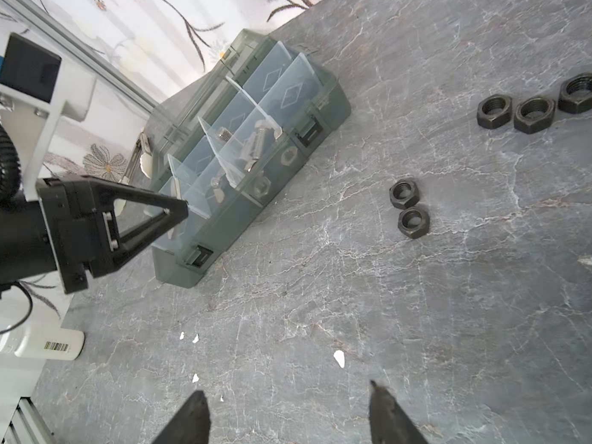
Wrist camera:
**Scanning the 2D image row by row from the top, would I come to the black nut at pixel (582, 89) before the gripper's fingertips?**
Yes.

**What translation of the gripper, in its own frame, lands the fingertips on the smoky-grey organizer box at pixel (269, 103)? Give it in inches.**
0.6 inches to the left, 2.8 inches up and 12.1 inches forward.

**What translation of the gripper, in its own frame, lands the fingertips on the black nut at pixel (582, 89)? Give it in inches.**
7.8 inches to the right, 3.4 inches up and 5.9 inches forward.

